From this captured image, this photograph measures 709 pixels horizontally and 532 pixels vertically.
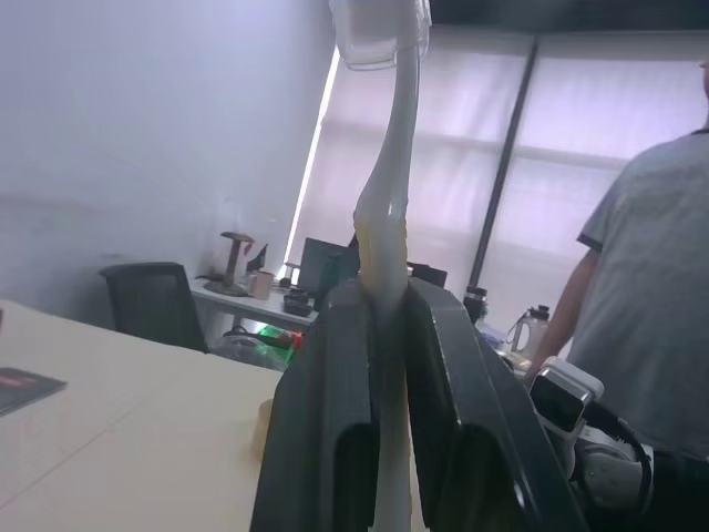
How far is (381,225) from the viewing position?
0.090 m

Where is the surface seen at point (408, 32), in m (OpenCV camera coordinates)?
(0.013, -0.058, 0.106)

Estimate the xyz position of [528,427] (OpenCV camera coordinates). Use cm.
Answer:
(2.4, 2.2, 6.0)

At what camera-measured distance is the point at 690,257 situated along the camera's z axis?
0.854 metres

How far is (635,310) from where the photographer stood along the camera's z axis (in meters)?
0.885

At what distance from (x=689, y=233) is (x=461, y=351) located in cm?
103.1

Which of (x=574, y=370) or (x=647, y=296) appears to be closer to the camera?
(x=574, y=370)

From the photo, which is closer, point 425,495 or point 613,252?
point 425,495

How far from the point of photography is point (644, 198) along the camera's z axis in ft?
2.983

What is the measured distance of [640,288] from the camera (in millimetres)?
885

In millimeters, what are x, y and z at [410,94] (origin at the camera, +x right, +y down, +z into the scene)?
(13, -39, 98)

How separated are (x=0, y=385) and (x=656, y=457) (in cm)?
67.2

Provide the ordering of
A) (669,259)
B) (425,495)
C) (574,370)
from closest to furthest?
(425,495) → (574,370) → (669,259)

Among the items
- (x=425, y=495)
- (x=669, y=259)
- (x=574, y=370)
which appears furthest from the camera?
(x=669, y=259)

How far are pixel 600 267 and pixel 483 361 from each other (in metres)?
1.016

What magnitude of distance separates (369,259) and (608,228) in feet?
3.363

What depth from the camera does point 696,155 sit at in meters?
0.884

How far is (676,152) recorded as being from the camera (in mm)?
908

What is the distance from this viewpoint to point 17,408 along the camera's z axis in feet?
1.533

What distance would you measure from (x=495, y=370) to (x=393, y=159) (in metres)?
0.050

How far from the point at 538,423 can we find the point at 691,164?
3.552 ft

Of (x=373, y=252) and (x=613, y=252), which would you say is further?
(x=613, y=252)

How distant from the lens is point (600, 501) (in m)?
0.336
